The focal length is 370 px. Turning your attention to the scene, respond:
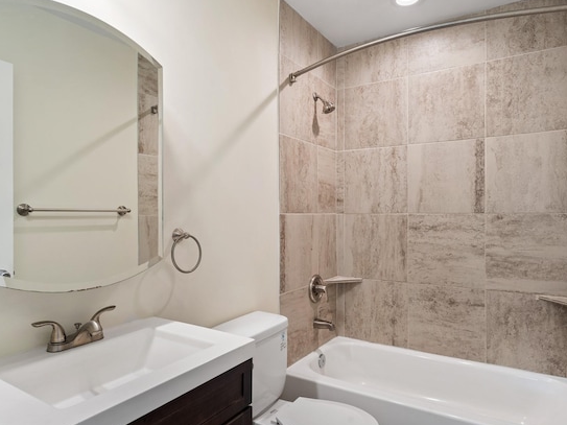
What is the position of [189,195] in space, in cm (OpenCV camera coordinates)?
(-40, -7, 157)

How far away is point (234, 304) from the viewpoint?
1818 millimetres

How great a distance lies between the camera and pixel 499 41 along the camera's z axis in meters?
2.14

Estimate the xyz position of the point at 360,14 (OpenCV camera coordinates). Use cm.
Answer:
(48, -123, 226)

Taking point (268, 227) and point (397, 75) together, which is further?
point (397, 75)

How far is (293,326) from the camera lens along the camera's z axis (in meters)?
2.23

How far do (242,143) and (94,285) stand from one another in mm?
980

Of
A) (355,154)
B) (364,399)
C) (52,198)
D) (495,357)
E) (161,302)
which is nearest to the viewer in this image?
(52,198)

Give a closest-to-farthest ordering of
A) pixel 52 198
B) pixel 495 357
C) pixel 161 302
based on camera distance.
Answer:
pixel 52 198 → pixel 161 302 → pixel 495 357

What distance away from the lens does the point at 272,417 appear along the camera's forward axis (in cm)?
167

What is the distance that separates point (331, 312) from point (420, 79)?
1709mm

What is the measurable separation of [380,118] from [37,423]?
2396mm

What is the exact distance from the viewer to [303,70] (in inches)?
83.5

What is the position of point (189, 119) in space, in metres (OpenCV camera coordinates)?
(-0.40, -0.39, 1.57)

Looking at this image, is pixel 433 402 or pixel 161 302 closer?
pixel 161 302

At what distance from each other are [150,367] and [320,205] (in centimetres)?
155

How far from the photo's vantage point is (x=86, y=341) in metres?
1.13

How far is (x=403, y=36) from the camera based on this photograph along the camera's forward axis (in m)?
1.81

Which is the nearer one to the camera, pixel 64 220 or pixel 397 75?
pixel 64 220

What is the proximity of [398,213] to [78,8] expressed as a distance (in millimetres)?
2033

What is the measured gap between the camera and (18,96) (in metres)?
1.03

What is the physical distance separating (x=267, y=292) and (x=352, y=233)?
2.95ft

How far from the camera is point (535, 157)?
205cm
